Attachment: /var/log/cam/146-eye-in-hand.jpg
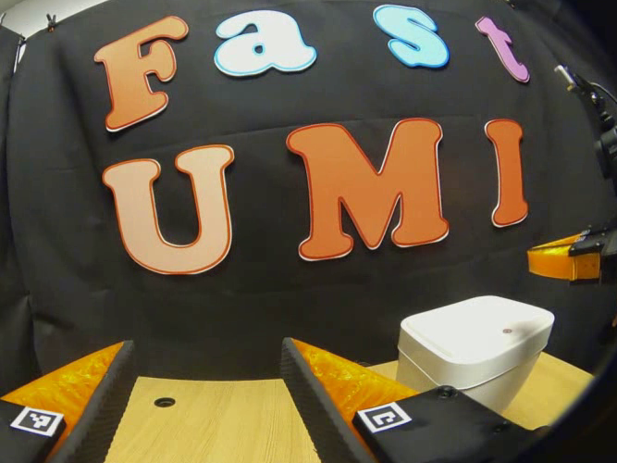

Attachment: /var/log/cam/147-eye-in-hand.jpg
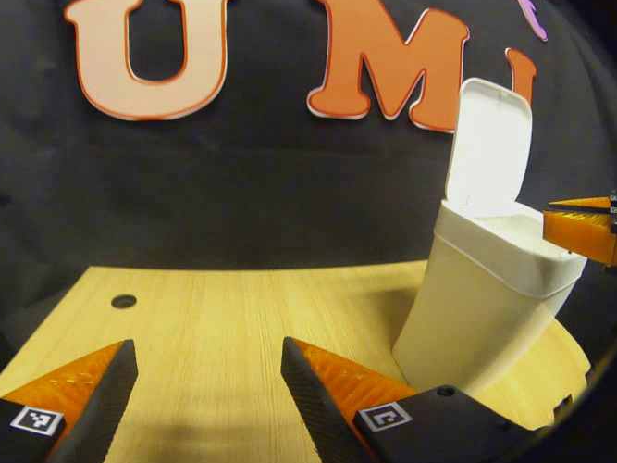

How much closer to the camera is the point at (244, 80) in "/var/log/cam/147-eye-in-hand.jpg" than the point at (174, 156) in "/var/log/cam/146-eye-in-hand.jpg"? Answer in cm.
16.5
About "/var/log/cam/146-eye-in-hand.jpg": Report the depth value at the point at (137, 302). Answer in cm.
57.3
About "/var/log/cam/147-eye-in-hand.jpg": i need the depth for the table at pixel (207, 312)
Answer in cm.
44.5
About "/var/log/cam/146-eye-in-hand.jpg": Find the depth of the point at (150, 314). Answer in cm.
57.8
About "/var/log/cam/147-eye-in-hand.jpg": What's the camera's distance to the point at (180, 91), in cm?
38.2
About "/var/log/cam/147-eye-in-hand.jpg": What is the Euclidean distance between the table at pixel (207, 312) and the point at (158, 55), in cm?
48.6
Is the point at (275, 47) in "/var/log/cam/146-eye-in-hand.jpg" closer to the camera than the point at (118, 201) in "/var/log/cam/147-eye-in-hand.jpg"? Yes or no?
No
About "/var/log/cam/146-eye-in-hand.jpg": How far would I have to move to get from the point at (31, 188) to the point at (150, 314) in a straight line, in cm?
46.9
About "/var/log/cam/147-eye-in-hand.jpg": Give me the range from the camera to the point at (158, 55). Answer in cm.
34.5
